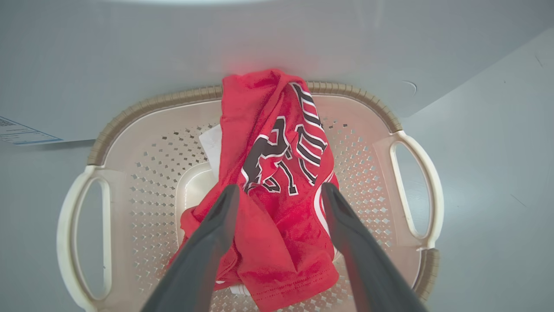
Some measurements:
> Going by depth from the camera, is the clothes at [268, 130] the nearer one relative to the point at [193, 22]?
nope
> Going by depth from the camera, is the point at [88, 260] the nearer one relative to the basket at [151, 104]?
nope
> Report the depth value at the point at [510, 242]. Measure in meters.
0.36 m
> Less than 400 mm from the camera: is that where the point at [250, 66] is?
yep
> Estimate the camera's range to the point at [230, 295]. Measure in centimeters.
21 cm
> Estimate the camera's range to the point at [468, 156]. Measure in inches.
16 in
